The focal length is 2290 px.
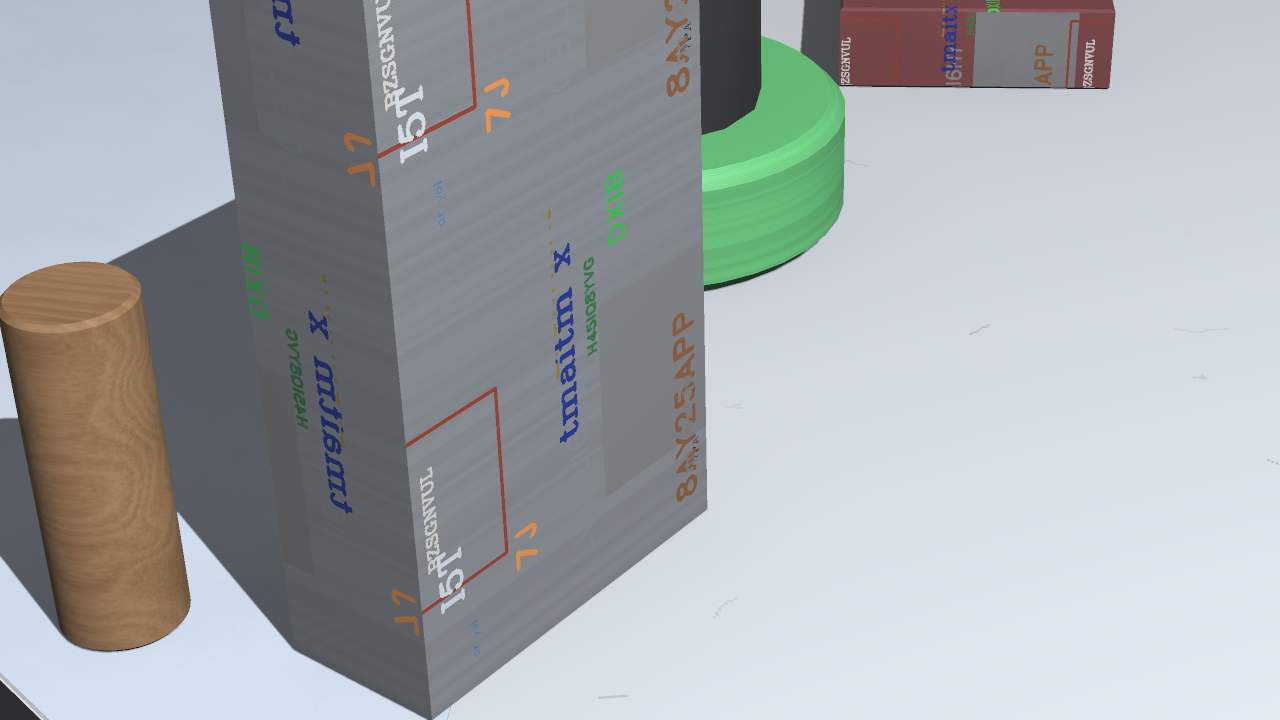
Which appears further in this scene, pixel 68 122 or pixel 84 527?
pixel 68 122

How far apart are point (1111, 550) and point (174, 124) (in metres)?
0.338

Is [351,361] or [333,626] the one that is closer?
[351,361]

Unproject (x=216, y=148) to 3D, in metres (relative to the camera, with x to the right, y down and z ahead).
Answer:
(-0.127, -0.063, 0.684)

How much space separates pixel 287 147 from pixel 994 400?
0.701ft

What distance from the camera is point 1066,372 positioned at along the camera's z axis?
22.08 inches

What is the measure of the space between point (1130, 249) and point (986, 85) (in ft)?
0.360

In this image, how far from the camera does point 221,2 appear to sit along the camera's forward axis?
0.398m

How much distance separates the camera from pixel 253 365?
574mm

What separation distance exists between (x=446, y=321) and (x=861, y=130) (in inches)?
11.47

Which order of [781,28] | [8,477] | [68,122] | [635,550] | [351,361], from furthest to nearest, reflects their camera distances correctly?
1. [781,28]
2. [68,122]
3. [8,477]
4. [635,550]
5. [351,361]

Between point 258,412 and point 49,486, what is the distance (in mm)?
103

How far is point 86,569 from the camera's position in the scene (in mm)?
463

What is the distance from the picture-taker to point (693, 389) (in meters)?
0.492

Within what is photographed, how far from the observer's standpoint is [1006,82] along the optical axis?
27.75 inches

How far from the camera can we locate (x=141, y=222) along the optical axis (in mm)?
644

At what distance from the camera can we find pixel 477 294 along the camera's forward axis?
1.385 feet

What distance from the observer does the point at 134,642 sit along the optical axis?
1.553ft

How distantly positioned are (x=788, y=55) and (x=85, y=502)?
268mm

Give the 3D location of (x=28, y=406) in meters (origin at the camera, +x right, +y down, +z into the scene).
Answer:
(-0.119, 0.009, 0.446)

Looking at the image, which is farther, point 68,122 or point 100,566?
point 68,122

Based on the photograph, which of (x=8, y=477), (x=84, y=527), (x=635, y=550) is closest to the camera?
(x=84, y=527)

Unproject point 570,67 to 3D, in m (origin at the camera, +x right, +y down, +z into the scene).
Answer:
(-0.013, -0.054, 0.424)
